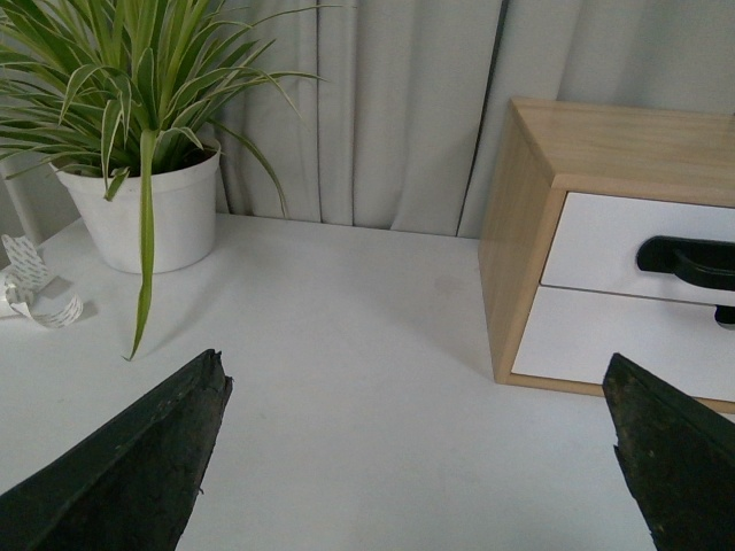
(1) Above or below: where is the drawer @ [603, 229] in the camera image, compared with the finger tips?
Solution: above
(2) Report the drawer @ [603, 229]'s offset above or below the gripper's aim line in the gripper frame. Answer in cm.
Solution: 6.7 down
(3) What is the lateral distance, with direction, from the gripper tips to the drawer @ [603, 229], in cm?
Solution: 16.8 right
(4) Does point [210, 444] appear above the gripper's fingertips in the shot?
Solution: no
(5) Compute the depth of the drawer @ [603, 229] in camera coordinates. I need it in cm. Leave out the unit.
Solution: 34.0
